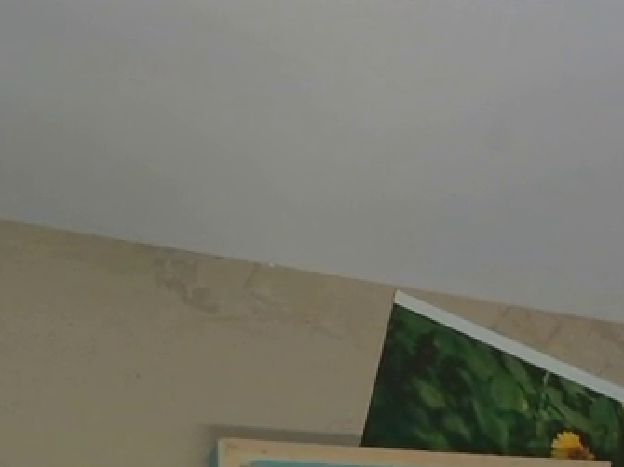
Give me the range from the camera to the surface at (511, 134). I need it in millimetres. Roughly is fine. approx. 546 millimetres
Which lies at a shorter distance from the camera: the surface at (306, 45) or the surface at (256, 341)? the surface at (306, 45)
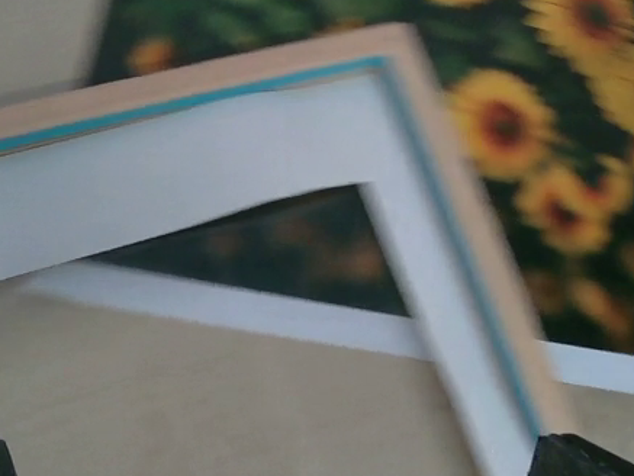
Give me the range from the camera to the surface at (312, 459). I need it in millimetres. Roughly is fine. approx. 217 millimetres
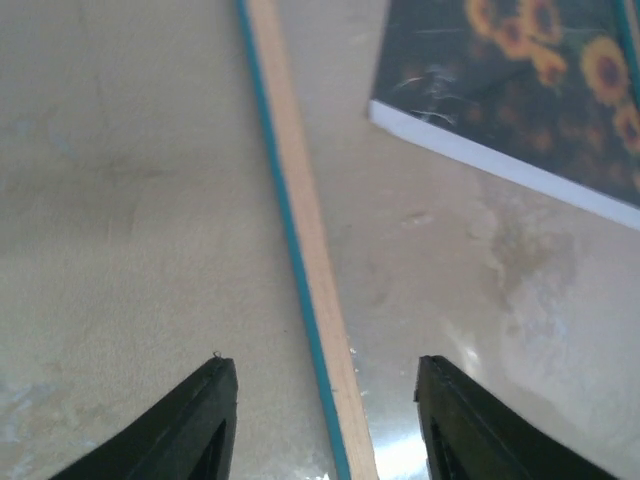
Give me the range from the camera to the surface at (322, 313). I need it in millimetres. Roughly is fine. approx. 187 millimetres
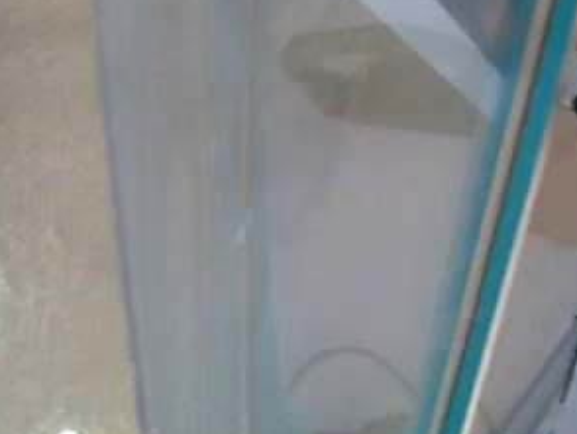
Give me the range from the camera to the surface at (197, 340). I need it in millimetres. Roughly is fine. approx. 179 millimetres
